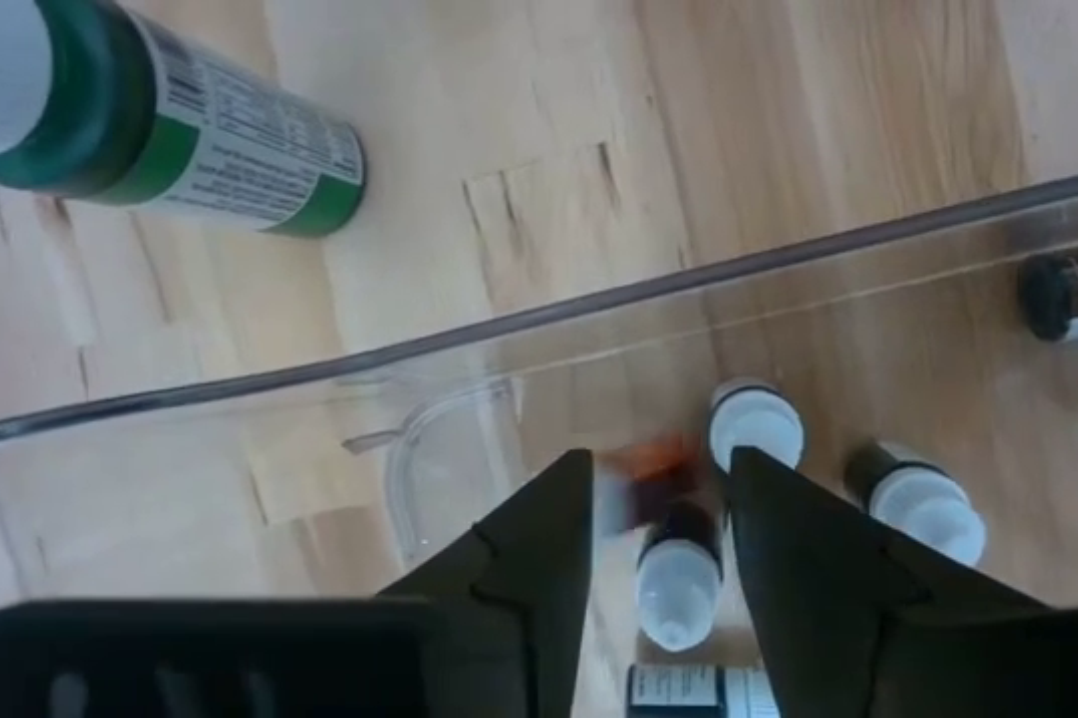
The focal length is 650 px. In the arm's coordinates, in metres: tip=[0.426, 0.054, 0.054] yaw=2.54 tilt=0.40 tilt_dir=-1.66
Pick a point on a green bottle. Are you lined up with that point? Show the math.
Green bottle: pixel (161, 123)
Spot straight below the gripper: (694, 443)
Offset right in the picture: about -0.083 m
Offset up in the picture: about 0.061 m
Picture right, in the arm's axes = (cos(yaw), sin(yaw)) = (cos(2.54), sin(2.54)) = (-0.824, 0.566)
Picture up, in the arm's axes = (-sin(yaw), cos(yaw)) = (-0.566, -0.824)
Move = offset right * picture right + offset up * picture up = -0.083 * (-0.824, 0.566) + 0.061 * (-0.566, -0.824) = (0.034, -0.097) m
Target = tip + move = (0.426, 0.054) + (0.034, -0.097) = (0.460, -0.043) m
Distance to move = sqrt(0.034^2 + (-0.097)^2) = 0.103 m
Lined up (within 0.02 m)? 0.103 >= 0.02, so no
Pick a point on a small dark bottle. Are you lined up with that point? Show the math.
Small dark bottle: pixel (675, 572)
Spot straight below the gripper: (694, 443)
Offset right in the picture: about -0.001 m
Offset up in the picture: about -0.021 m
Picture right, in the arm's axes = (cos(yaw), sin(yaw)) = (cos(2.54), sin(2.54)) = (-0.824, 0.566)
Picture up, in the arm's axes = (-sin(yaw), cos(yaw)) = (-0.566, -0.824)
Move = offset right * picture right + offset up * picture up = -0.001 * (-0.824, 0.566) + (-0.021) * (-0.566, -0.824) = (0.013, 0.017) m
Target = tip + move = (0.426, 0.054) + (0.013, 0.017) = (0.439, 0.071) m
Distance to move = sqrt(0.013^2 + 0.017^2) = 0.021 m
Lined up (within 0.02 m)? 0.021 >= 0.02, so no
